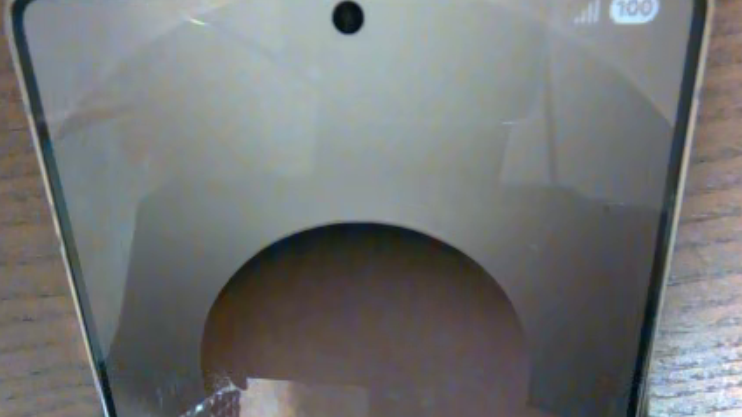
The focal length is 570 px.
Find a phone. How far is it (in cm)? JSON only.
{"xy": [362, 145], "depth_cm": 6.7}
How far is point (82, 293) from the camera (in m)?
0.076
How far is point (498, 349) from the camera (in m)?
0.078
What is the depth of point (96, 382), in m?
0.082
